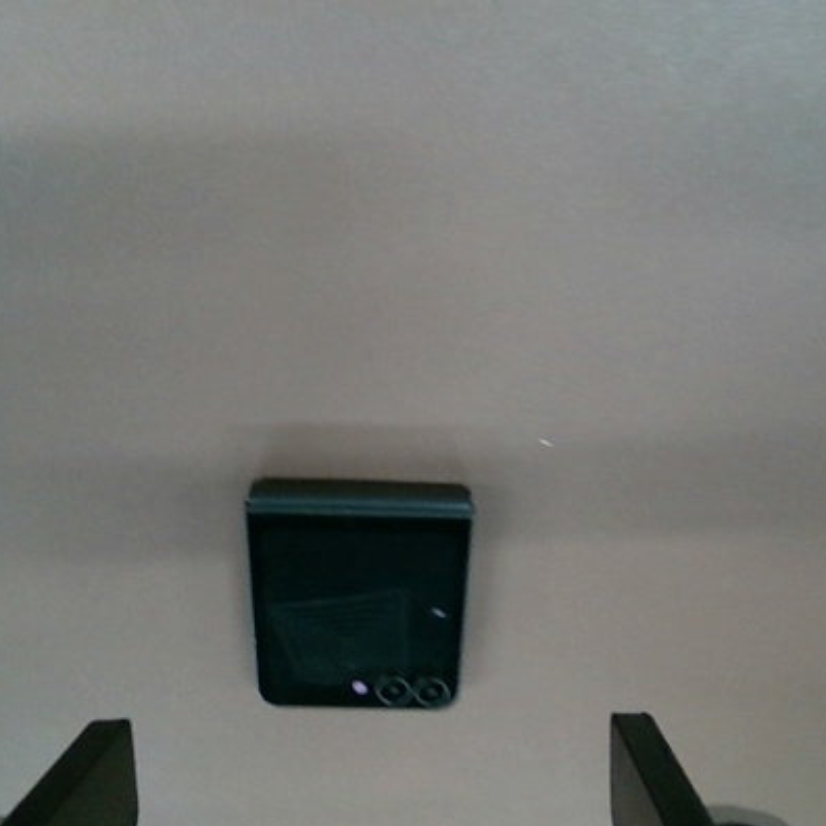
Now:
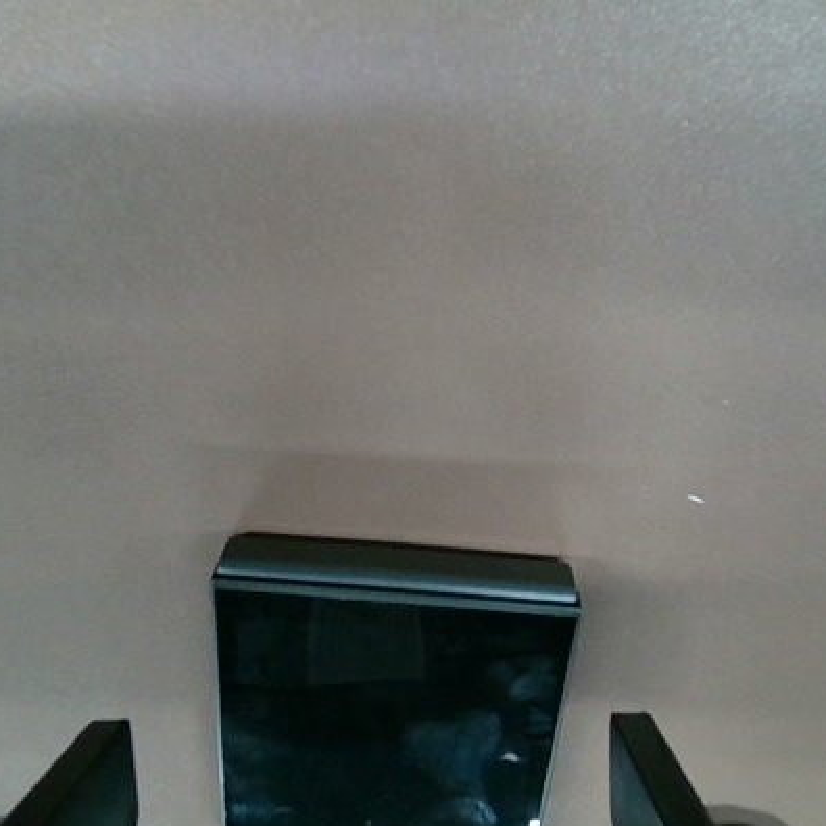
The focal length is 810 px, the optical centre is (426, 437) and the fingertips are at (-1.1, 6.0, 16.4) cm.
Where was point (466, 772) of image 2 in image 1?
[411, 626]
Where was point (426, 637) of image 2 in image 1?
[381, 537]
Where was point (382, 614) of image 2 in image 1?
[354, 523]
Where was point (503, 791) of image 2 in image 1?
[436, 637]
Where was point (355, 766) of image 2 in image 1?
[340, 626]
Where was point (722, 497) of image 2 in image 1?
[562, 440]
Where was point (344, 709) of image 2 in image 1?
[332, 588]
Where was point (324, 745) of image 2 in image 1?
[320, 612]
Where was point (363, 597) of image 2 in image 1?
[342, 513]
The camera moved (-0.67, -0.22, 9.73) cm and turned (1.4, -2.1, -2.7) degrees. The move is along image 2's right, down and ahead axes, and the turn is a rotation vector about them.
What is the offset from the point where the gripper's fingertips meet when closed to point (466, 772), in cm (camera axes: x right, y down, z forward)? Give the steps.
Same point in image 1: (411, 626)
Lens distortion: small
With the camera's turn undone = (411, 626) rotated by (-1.4, 2.1, 2.7) degrees = (431, 647)
Disparity in y = 647 - 772 = -125 px
Pixels from centre = 647 - 437 = 210 px
Depth = (focal length · move down - pixels from centre · move ahead) / disparity = (810 · (-0.22) - 210 · 9.73) / (-125) = (-178.2 - 2043.3) / (-125) = -2221.5 / (-125) = 17.8 cm
Right of the camera = (x - centre x) · depth / focal length = (466 - 426) · 17.8 / 810 = 0.9 cm
Down from the camera = (y - centre y) · depth / focal length = (772 - 437) · 17.8 / 810 = 7.4 cm
Offset = (right, down, depth) - fingertips = (0.9, 7.4, 17.8) - (-1.1, 6.0, 16.4) = (2.0, 1.4, 1.4) cm
Would the fingertips close on that exact spot? maybe
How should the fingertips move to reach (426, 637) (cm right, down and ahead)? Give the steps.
Same point in image 1: (381, 537)
Lens distortion: small
With the camera's turn undone = (381, 537) rotated by (-1.4, 2.1, 2.7) degrees = (405, 555)
Disparity in y = 555 - 637 = -82 px
Pixels from centre = 555 - 437 = 118 px
Depth = (focal length · move down - pixels from centre · move ahead) / disparity = (810 · (-0.22) - 118 · 9.73) / (-82) = (-178.2 - 1148.14) / (-82) = -1326.34 / (-82) = 16.2 cm
Right of the camera = (x - centre x) · depth / focal length = (426 - 426) · 16.2 / 810 = 0.0 cm
Down from the camera = (y - centre y) · depth / focal length = (637 - 437) · 16.2 / 810 = 4.0 cm
Offset = (right, down, depth) - fingertips = (0.0, 4.0, 16.2) - (-1.1, 6.0, 16.4) = (1.1, -2.0, -0.2) cm
Would the fingertips close on that exact spot? no
